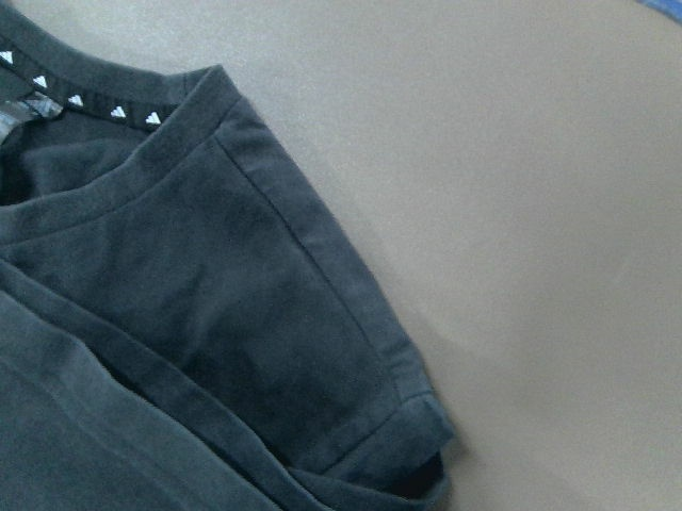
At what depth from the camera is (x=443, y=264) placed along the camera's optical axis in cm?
18.0

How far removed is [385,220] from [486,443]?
0.282 feet

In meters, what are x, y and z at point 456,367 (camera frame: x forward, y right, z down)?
(0.174, 0.040, 0.040)

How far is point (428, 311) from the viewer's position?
0.179 meters

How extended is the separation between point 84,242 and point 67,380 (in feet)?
0.170

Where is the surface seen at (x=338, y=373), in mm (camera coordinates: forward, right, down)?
(172, -1, 42)

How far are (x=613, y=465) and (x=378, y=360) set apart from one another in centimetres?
8.5

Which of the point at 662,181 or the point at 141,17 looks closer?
the point at 662,181

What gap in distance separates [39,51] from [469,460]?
0.227 m

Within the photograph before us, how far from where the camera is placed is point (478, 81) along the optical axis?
18.9cm

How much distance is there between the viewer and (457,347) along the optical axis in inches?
6.90

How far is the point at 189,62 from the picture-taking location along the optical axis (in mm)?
206

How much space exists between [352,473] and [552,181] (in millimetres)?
125

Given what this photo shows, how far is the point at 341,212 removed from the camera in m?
0.188

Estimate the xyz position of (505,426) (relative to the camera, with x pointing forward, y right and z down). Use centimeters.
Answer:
(16.9, 5.6, 5.9)

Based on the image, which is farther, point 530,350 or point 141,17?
point 141,17

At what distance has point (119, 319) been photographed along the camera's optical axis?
7.22 inches

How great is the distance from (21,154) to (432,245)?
0.165 metres

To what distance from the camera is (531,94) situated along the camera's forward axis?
18.5 cm

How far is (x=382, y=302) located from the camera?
0.175 m
